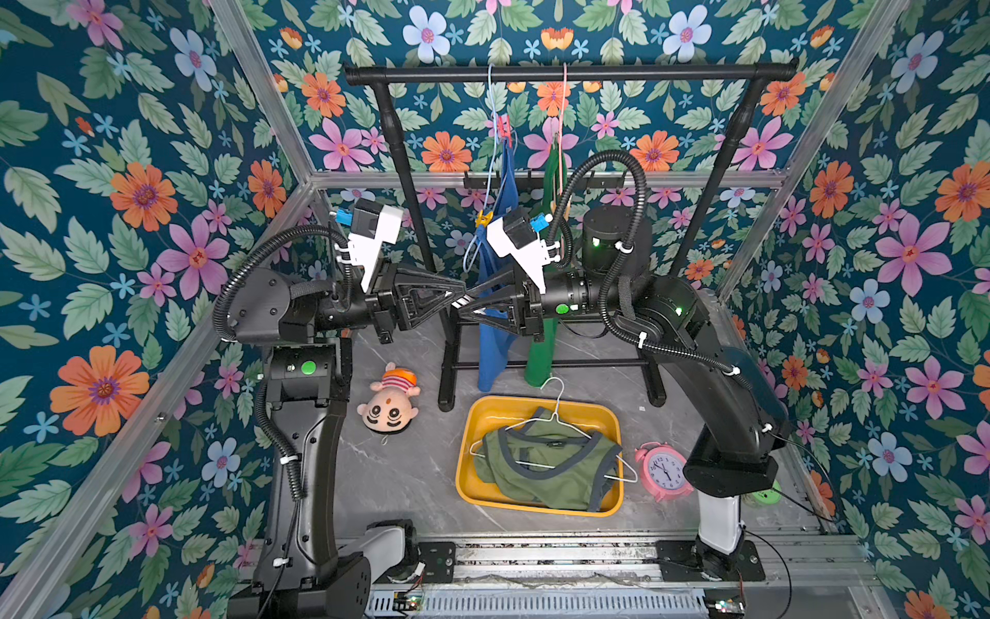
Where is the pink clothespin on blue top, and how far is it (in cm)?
(504, 121), 85.4 cm
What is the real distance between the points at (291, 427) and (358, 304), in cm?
14.7
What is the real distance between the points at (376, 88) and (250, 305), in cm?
40.3
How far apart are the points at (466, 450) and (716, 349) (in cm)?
62.5
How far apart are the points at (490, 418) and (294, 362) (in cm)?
58.5
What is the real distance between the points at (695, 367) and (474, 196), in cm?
78.5
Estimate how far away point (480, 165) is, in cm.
93.7
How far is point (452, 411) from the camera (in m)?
0.97
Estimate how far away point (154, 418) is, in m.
0.54
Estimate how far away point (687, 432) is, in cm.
93.2
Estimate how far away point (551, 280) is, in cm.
44.4
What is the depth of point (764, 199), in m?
1.01
